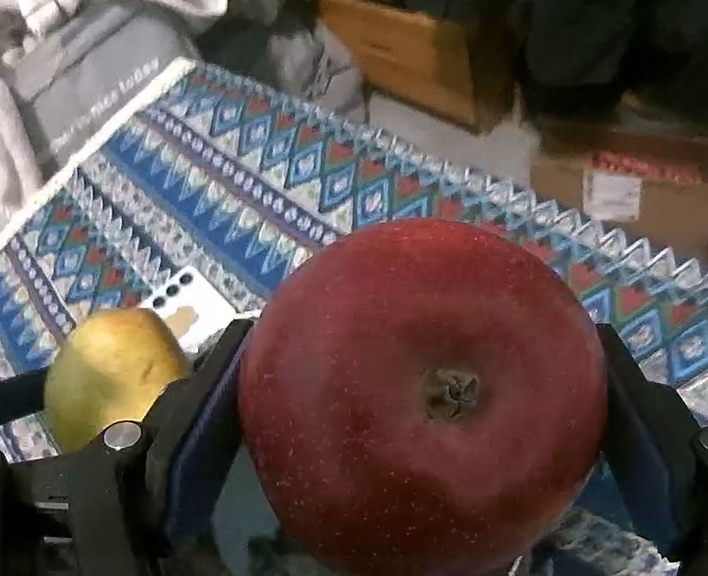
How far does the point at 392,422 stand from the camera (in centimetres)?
7.7

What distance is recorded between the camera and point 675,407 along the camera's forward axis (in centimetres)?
7.8

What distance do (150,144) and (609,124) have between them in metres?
0.607

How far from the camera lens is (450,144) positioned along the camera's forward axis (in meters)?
0.889

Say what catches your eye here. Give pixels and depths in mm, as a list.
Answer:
- red apple (425, 402): 77 mm

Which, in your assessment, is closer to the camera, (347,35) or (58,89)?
(58,89)

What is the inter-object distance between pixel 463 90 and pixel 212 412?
79.9 cm

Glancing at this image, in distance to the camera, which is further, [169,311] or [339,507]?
[169,311]

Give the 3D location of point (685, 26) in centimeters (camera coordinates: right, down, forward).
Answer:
(34.1, -26.0, 42.3)

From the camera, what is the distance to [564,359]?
79 millimetres

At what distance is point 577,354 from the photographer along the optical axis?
0.081 metres

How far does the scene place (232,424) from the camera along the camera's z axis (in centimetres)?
9.8

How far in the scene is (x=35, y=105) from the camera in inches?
18.66

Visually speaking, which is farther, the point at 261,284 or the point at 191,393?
the point at 261,284

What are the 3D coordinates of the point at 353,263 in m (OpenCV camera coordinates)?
(0.000, -0.004, 0.089)

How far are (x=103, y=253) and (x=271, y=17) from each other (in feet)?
1.668

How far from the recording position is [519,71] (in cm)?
78.4

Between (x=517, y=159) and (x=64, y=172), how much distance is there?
2.244 ft
